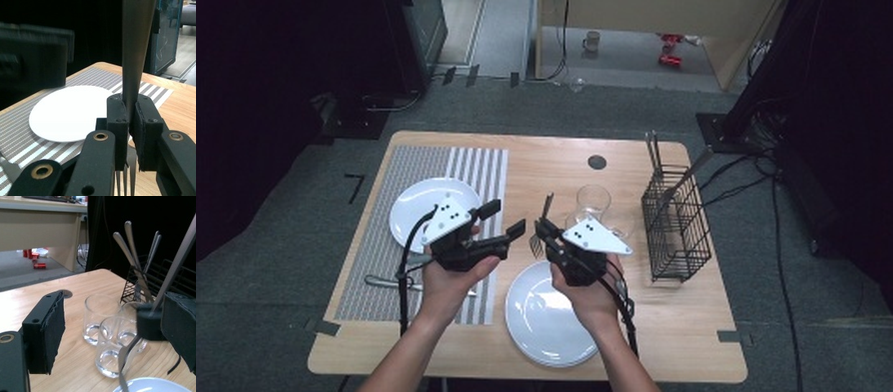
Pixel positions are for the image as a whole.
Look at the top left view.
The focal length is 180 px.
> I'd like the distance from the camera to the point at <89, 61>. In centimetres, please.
Roughly 159.4cm
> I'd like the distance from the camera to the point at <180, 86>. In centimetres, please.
Roughly 47.1cm
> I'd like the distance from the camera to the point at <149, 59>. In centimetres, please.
Roughly 150.7cm
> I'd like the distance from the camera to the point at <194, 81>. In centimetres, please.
Roughly 172.1cm
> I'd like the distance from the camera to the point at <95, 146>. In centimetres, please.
Roughly 6.4cm
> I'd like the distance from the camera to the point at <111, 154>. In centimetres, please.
Roughly 6.0cm
